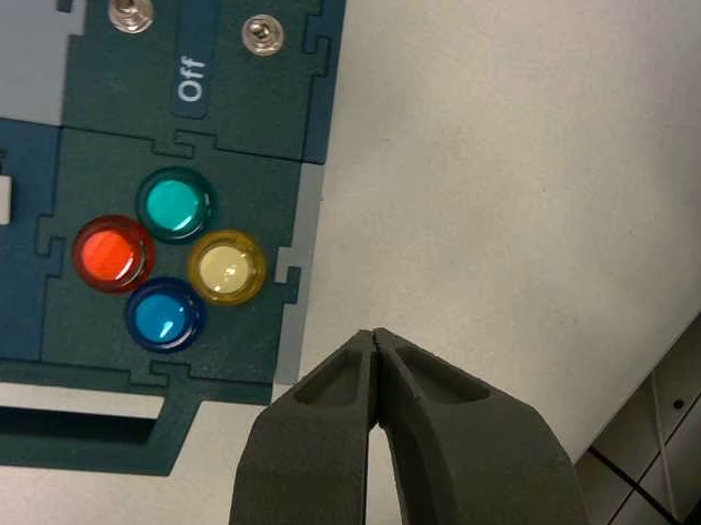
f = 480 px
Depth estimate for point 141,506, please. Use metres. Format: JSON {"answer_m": 0.296}
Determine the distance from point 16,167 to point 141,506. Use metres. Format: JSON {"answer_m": 0.219}
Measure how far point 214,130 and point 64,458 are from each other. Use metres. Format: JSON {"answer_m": 0.158}
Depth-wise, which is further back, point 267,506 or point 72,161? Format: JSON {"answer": "point 72,161"}
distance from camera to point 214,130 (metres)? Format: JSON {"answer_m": 0.202}
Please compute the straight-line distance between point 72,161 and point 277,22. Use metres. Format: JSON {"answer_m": 0.102}
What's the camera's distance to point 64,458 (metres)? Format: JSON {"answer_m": 0.206}
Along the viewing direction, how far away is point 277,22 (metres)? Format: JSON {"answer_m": 0.201}
